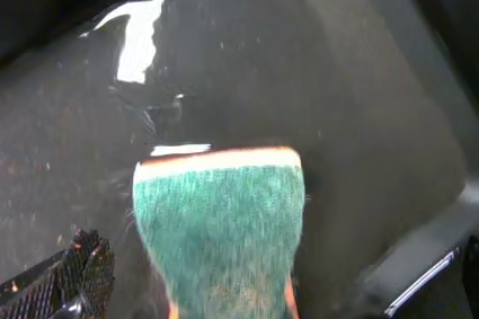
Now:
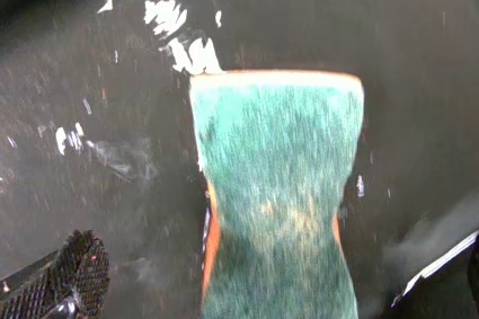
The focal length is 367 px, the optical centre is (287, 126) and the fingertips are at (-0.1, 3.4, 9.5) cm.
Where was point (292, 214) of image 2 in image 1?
[243, 292]
